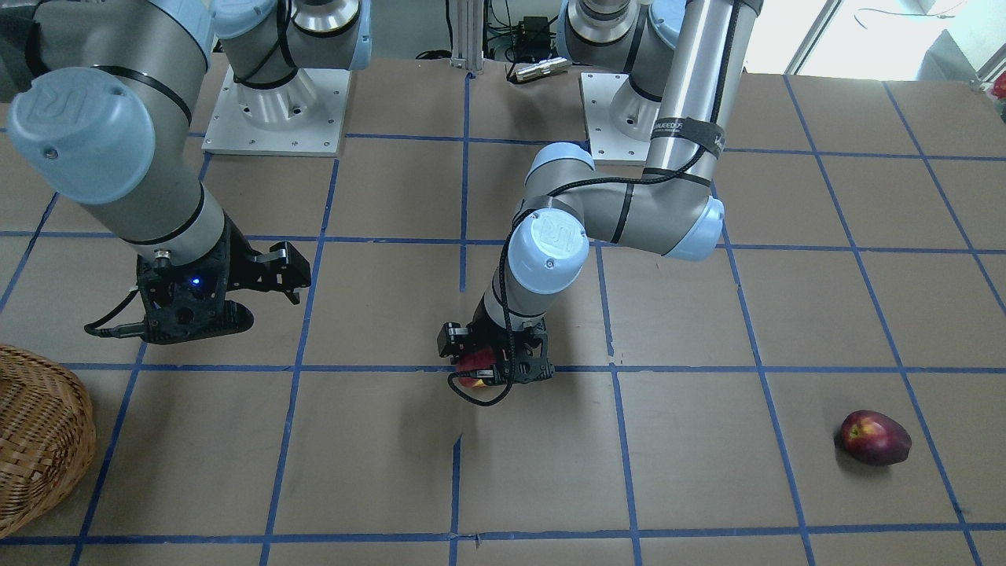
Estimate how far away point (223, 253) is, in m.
0.482
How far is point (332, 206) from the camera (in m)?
0.995
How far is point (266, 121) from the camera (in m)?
1.048
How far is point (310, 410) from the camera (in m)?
0.807
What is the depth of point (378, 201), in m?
1.005
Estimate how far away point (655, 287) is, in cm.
94.5
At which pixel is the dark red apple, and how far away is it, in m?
(875, 438), 0.761 m
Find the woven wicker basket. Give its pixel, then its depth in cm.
(48, 430), 76.0 cm
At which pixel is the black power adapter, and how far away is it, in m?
(533, 31), 2.233 m
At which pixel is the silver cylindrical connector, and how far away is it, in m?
(551, 66), 1.181 m
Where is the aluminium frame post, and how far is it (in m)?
(467, 15), 1.086 m
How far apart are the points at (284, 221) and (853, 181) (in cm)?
109.6
